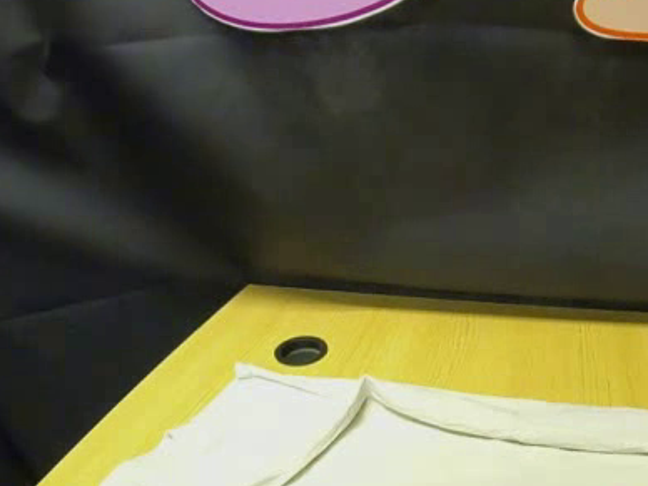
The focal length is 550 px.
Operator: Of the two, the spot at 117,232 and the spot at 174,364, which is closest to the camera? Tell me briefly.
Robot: The spot at 174,364 is closer to the camera.
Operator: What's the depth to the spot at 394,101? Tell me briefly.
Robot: The depth is 18.4 inches.
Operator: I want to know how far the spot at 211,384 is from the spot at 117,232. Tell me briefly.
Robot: My estimate is 10.5 inches.
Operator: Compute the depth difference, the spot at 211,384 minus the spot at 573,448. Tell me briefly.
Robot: Roughly 6.2 inches.
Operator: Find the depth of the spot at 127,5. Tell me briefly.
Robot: I'd say 19.3 inches.
